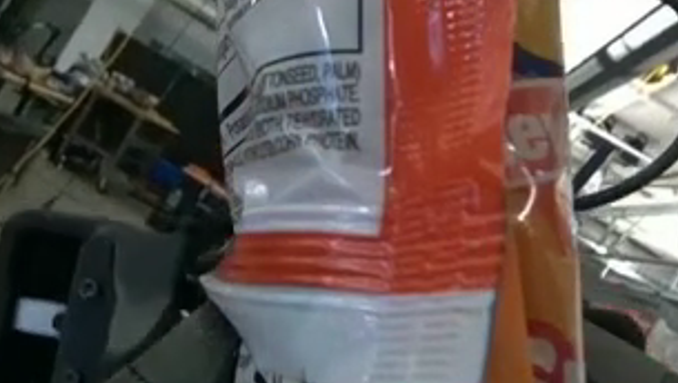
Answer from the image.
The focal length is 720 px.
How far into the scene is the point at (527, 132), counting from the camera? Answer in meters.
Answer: 0.075 m
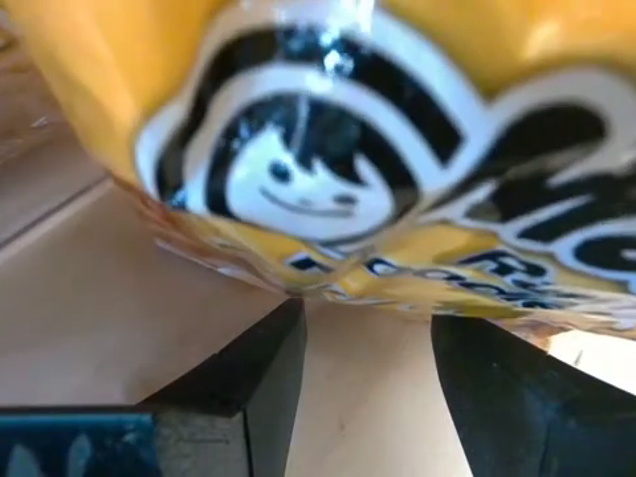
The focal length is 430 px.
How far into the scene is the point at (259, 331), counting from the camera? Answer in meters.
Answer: 0.085 m
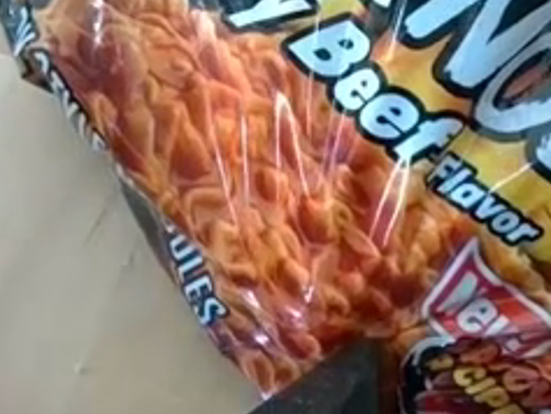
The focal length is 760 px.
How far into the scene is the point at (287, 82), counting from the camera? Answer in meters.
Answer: 0.105 m
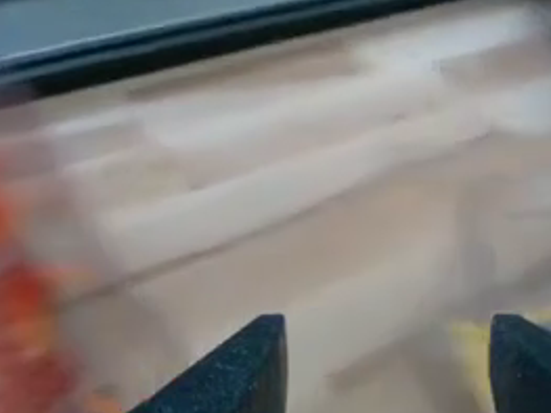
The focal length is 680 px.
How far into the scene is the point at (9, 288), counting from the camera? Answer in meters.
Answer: 0.278 m
